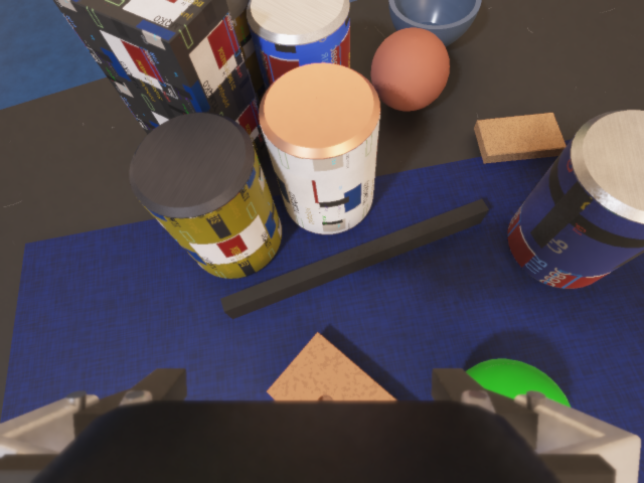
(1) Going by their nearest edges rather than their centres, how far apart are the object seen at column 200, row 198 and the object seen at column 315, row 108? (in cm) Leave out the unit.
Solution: 0.8
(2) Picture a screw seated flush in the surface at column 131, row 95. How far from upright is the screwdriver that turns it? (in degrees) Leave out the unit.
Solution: 90
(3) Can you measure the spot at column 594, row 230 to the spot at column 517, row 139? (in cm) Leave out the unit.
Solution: 14.1
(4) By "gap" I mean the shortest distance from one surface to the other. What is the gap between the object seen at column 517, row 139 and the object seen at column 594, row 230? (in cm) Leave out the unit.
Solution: 4.2
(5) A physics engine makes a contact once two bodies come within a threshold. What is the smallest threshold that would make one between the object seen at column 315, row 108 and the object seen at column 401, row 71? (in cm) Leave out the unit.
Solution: 5.8
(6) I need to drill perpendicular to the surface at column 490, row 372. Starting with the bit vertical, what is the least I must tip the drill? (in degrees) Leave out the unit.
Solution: 54
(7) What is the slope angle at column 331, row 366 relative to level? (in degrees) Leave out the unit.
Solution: 0
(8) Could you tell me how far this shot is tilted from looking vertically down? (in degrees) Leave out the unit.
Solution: 25
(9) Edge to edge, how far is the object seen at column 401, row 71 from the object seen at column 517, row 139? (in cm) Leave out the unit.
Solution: 3.9
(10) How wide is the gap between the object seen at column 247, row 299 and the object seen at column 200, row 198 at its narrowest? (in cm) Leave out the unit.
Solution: 1.7
